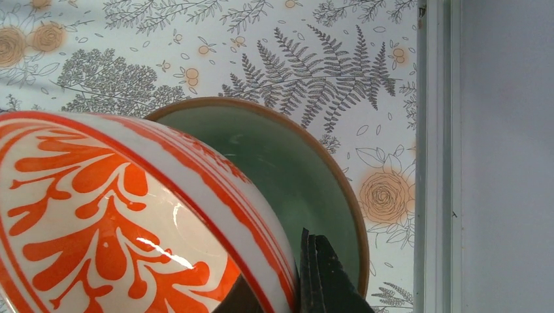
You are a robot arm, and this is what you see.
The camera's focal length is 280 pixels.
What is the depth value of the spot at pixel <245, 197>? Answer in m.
0.072 m
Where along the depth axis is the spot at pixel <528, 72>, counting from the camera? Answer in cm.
18.5 cm
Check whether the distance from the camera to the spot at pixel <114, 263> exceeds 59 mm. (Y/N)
Y
